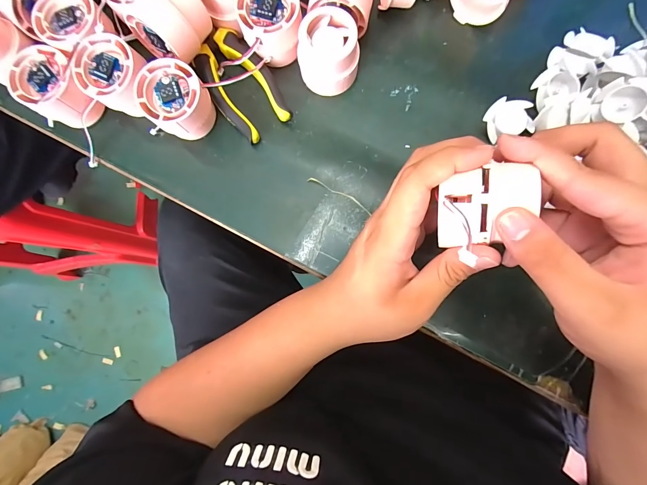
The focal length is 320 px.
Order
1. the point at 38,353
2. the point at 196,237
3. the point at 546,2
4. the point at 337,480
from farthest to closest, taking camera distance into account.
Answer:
the point at 38,353 > the point at 196,237 > the point at 546,2 > the point at 337,480

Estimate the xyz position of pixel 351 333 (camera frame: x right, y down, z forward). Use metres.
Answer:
(0.021, 0.066, 0.230)

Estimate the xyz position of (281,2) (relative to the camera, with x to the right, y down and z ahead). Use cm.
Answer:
(-3.5, -20.0, 26.5)

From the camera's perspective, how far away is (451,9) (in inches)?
11.83

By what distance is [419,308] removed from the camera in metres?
0.208

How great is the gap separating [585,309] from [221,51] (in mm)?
343

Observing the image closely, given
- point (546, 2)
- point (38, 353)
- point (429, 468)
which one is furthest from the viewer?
point (38, 353)

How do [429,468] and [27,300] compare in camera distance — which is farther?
[27,300]

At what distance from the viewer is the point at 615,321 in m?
0.150

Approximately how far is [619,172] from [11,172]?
733mm

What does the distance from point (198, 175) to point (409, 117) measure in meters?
0.206

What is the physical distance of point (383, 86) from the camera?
30.3 cm

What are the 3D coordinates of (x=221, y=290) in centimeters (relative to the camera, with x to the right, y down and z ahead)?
(-14.8, 7.0, 46.2)

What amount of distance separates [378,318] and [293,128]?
7.60 inches

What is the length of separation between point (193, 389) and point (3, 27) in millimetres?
362

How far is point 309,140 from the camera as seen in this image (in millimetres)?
298

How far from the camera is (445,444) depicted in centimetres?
27.7

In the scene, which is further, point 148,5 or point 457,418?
point 457,418

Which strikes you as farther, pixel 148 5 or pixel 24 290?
pixel 24 290

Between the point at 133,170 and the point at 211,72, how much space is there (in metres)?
0.117

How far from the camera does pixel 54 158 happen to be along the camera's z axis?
576mm

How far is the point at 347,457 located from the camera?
0.234m

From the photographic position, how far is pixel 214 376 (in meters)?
0.282
